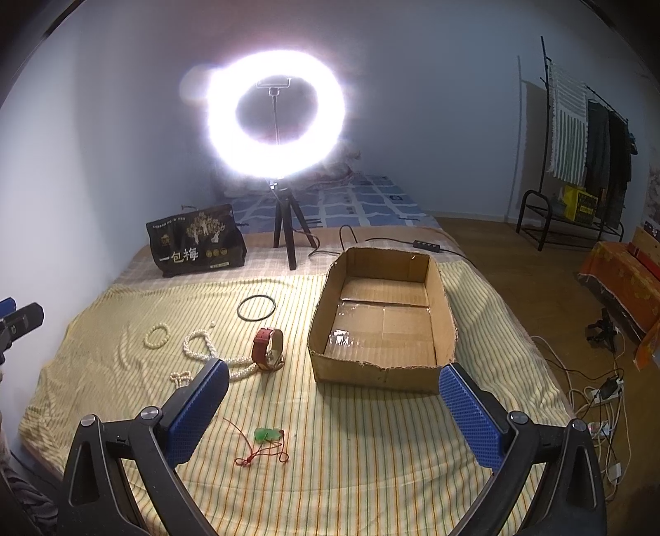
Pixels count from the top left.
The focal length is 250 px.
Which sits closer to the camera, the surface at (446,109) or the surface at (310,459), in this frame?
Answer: The surface at (310,459)
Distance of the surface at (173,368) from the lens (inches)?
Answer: 12.6 inches
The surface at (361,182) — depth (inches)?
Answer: 55.6 inches
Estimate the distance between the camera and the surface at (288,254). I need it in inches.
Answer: 22.3 inches
